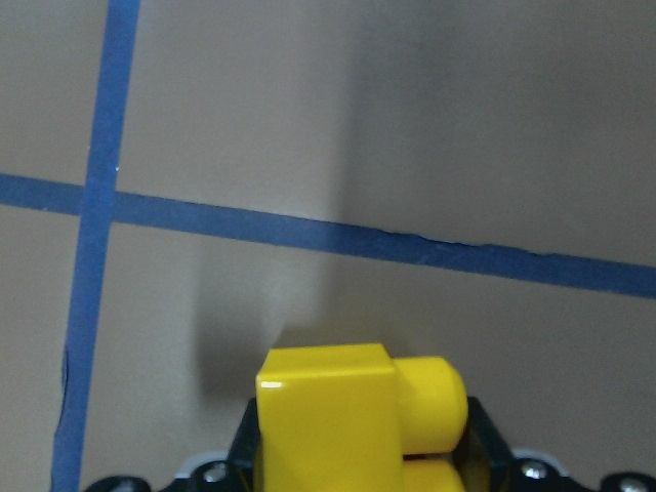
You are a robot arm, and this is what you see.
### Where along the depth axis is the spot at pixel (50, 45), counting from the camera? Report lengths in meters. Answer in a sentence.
The depth of the spot at pixel (50, 45) is 0.165 meters.

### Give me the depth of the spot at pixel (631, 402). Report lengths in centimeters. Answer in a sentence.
From where the picture was taken, the spot at pixel (631, 402) is about 16.2 centimeters away.

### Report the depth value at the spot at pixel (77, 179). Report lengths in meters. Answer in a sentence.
In camera coordinates, the spot at pixel (77, 179) has a depth of 0.166 meters.

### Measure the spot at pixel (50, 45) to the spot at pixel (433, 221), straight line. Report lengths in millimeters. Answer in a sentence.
The spot at pixel (50, 45) and the spot at pixel (433, 221) sit about 146 millimeters from each other.

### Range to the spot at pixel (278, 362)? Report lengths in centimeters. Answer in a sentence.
The distance between the lens and the spot at pixel (278, 362) is 14.4 centimeters.

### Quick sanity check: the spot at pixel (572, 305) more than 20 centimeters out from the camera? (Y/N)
N

